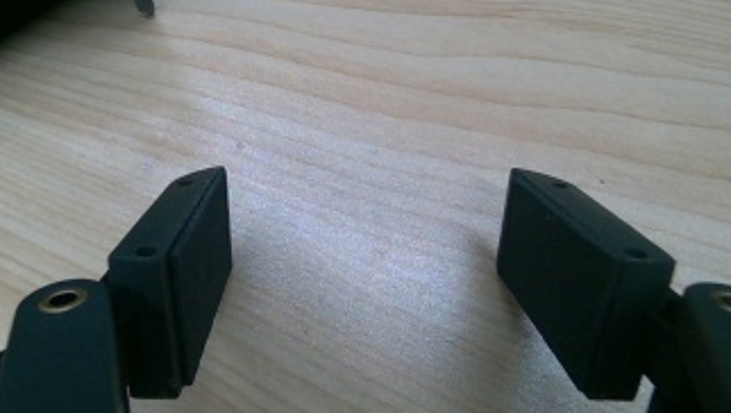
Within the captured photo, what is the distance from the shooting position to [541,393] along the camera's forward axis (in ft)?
0.32

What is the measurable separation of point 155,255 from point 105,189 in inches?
2.36

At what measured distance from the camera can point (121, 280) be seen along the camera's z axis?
0.198 ft

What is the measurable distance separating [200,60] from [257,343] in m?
0.08

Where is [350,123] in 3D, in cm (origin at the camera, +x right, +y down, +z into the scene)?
(-0.4, -2.1, 12.3)

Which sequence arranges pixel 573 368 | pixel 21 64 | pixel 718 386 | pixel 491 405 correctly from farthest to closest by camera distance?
pixel 21 64 > pixel 491 405 > pixel 573 368 > pixel 718 386

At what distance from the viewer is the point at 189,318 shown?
67 mm

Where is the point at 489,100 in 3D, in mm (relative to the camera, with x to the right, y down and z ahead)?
(32, -27, 129)

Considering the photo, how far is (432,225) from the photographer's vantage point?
11.1 centimetres

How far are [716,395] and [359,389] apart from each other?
58 mm

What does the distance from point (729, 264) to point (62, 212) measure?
14.7cm

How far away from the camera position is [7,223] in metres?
0.10

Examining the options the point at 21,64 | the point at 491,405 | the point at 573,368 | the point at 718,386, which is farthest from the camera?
the point at 21,64

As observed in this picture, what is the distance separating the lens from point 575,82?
13.4 centimetres

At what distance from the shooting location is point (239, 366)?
9.5 centimetres

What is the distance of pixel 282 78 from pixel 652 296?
0.10 metres

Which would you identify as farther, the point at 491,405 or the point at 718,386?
the point at 491,405

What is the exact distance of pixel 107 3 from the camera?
13.7 cm

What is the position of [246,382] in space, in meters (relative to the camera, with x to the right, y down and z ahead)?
(-0.023, 0.033, 0.094)

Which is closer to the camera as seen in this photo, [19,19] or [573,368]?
[573,368]

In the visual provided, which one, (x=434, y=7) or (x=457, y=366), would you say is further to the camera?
(x=434, y=7)

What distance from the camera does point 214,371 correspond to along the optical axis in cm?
9.4
